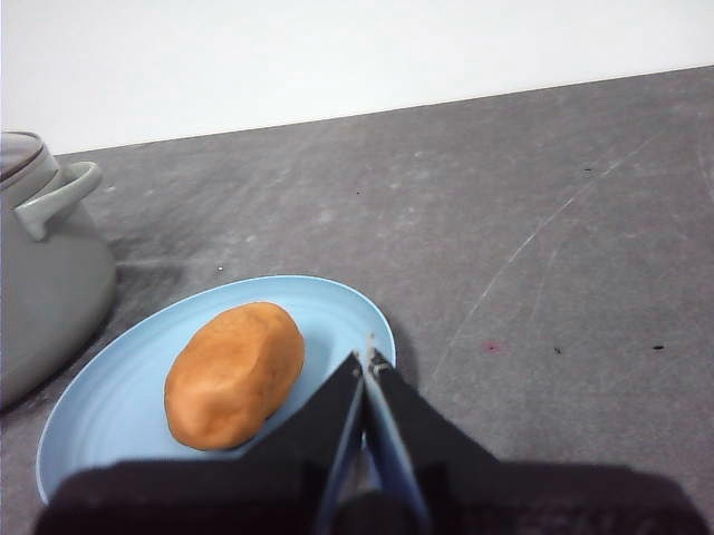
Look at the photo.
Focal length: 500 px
the plate at (100, 402) distance from the potato at (234, 375): 4.7 inches
the potato actual length: 3.4 inches
the potato width (real): 2.3 inches
